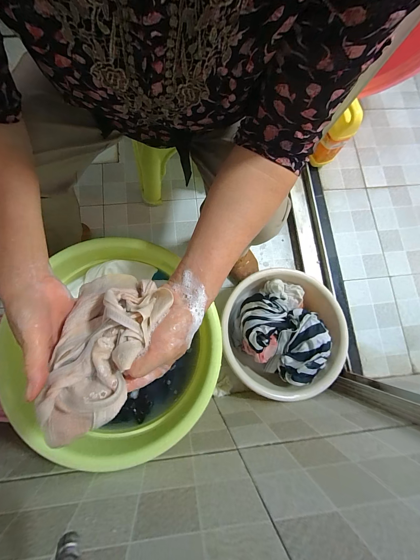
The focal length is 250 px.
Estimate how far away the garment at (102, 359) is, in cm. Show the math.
Edges: (133, 276), (50, 447)
Physical size ≈ 19.8 cm
Size in pixels = √((133 - 50)² + (447 - 276)²) = 190 px
Depth = focal length × physical size / size in pixels = 250 × 19.8 / 190 = 26.1 cm
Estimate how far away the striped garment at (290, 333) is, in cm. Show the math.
Edges: (238, 315), (330, 353)
Physical size ≈ 24.9 cm
Size in pixels = √((330 - 238)² + (353 - 315)²) = 100 px
Depth = focal length × physical size / size in pixels = 250 × 24.9 / 100 = 62.2 cm
